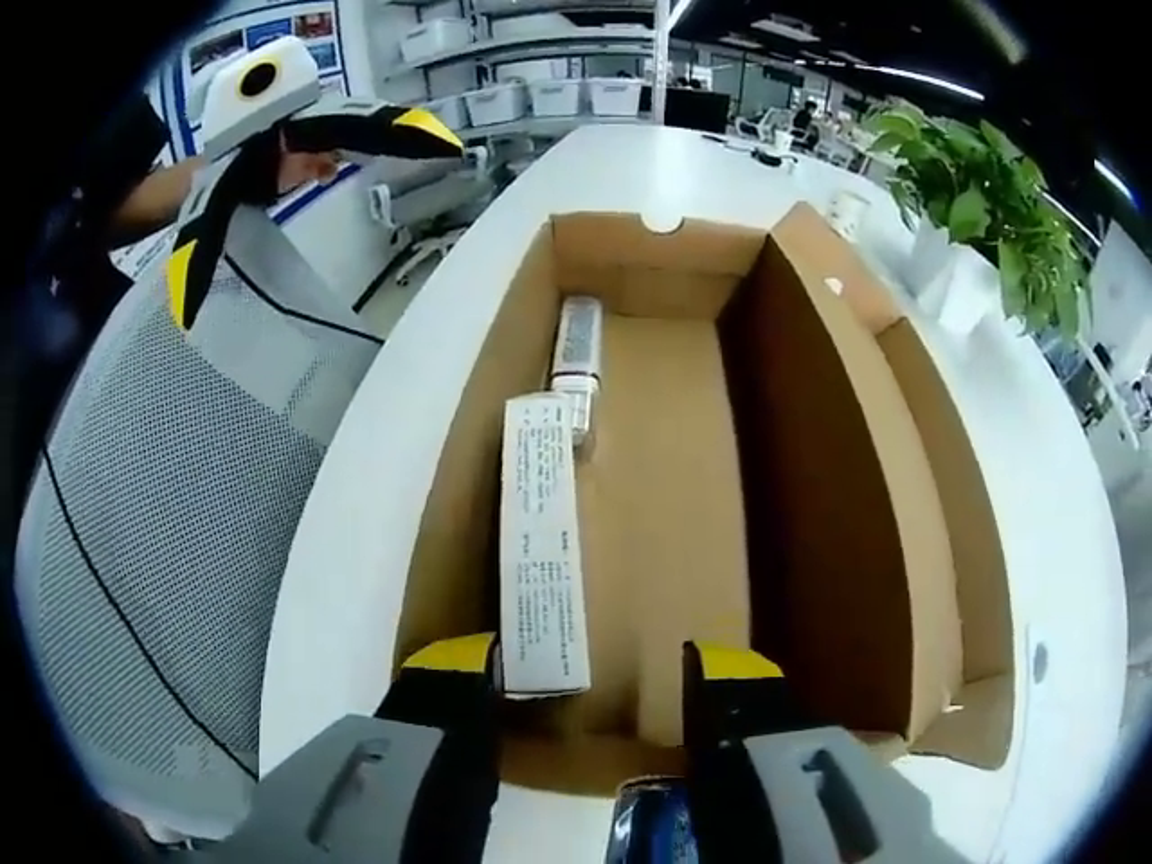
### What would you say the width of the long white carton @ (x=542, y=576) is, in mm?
Looks like 26 mm.

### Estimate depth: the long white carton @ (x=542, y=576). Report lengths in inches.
4.7 in.

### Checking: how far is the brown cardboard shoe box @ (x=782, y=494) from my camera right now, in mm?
Depth: 182 mm.

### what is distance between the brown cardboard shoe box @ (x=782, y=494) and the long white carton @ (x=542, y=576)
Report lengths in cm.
Estimated: 13.3 cm.

